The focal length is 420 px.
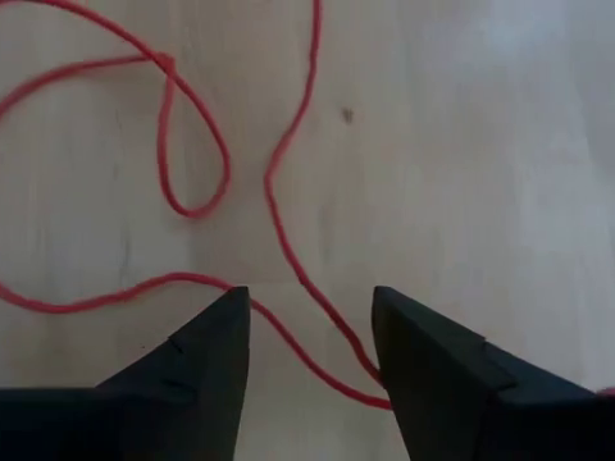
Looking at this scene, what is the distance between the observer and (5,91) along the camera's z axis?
4.60 inches

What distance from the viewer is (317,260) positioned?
0.140 m

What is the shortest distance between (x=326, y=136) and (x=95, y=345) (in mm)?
101

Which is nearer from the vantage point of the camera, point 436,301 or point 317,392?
point 317,392

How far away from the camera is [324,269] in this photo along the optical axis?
141mm

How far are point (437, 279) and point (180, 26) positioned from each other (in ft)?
0.416

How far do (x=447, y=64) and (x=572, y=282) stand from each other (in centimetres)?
10.1

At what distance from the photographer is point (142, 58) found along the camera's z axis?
0.133 meters

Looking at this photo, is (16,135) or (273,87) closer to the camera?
(16,135)

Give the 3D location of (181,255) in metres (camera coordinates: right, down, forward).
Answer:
(-0.039, 0.008, 0.126)

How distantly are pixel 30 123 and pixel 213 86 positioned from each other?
0.190 ft

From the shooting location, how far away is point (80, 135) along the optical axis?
0.122 m

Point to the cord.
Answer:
(317, 295)

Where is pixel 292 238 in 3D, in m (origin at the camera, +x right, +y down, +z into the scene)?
(-0.005, 0.003, 0.139)

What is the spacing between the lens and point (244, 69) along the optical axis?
14.4cm

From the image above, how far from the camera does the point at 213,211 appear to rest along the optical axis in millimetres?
132

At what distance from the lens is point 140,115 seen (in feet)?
0.423

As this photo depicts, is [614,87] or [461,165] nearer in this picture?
[461,165]
